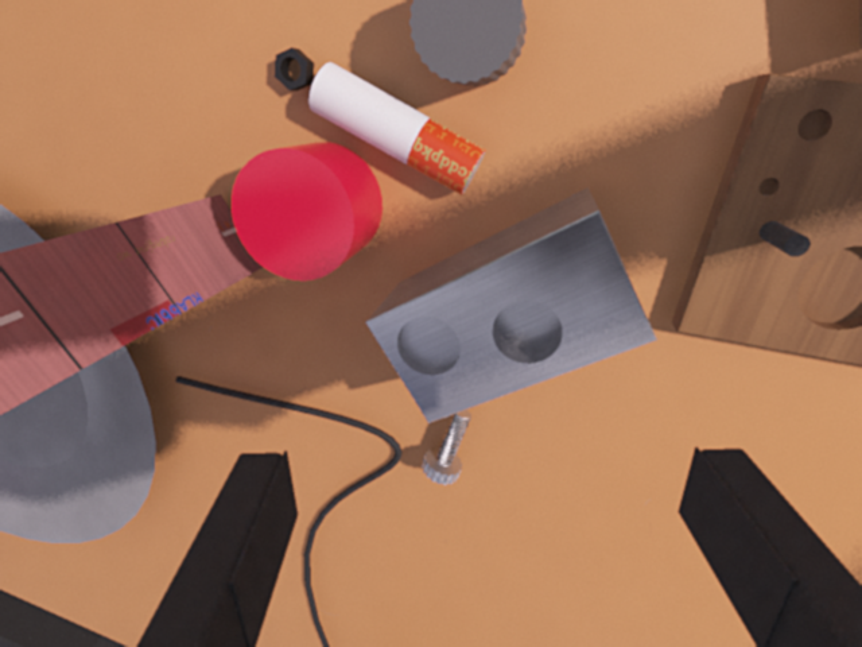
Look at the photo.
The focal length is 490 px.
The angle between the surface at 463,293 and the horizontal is 0 degrees.
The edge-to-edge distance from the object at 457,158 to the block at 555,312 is 2 cm.
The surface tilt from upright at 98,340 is 0 degrees.
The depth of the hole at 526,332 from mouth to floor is 1 cm.
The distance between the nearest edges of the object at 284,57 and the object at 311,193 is 2 cm.
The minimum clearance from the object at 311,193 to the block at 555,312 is 2 cm.
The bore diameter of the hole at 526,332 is 2 cm.
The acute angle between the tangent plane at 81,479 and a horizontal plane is 17 degrees.
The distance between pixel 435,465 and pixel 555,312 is 11 cm.
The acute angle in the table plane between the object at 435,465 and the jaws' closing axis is 71 degrees.
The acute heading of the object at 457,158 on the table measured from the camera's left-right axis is 27 degrees.
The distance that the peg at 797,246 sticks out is 2 cm.
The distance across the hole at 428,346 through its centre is 2 cm.
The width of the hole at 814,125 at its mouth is 1 cm.
